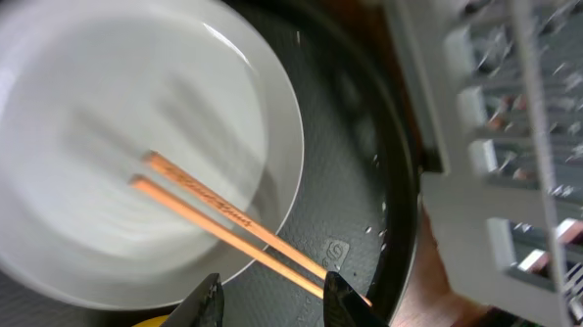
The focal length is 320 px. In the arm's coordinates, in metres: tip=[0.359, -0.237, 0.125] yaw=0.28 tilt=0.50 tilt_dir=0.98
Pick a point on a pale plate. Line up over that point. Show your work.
Pale plate: pixel (80, 147)
Spot straight below the gripper: (210, 213)
Gap right in the picture ≈ -0.067 m
Gap up in the picture ≈ 0.037 m
Picture right, in the arm's axes = (cos(yaw), sin(yaw)) = (cos(0.28), sin(0.28)) = (0.961, 0.276)
Picture up, in the arm's axes = (-sin(yaw), cos(yaw)) = (-0.276, 0.961)
Move = gap right · picture right + gap up · picture up = -0.067 · (0.961, 0.276) + 0.037 · (-0.276, 0.961) = (-0.075, 0.017) m
New position = tip + move = (0.359, -0.237) + (-0.075, 0.017) = (0.284, -0.220) m
Length of the move = √((-0.075)² + 0.017²) = 0.077 m
Already lined up (within 0.02 m)? 0.077 ≥ 0.02, so no
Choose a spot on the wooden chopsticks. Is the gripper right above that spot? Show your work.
Wooden chopsticks: pixel (224, 209)
Spot straight below the gripper: (210, 213)
Gap right in the picture ≈ 0.008 m
Gap up in the picture ≈ 0.002 m
Picture right, in the arm's axes = (cos(yaw), sin(yaw)) = (cos(0.28), sin(0.28)) = (0.961, 0.276)
Picture up, in the arm's axes = (-sin(yaw), cos(yaw)) = (-0.276, 0.961)
Move = gap right · picture right + gap up · picture up = 0.008 · (0.961, 0.276) + 0.002 · (-0.276, 0.961) = (0.007, 0.004) m
New position = tip + move = (0.359, -0.237) + (0.007, 0.004) = (0.366, -0.233) m
Length of the move = √(0.007² + 0.004²) = 0.008 m
Lined up (within 0.02 m)? 0.008 < 0.02, so yes
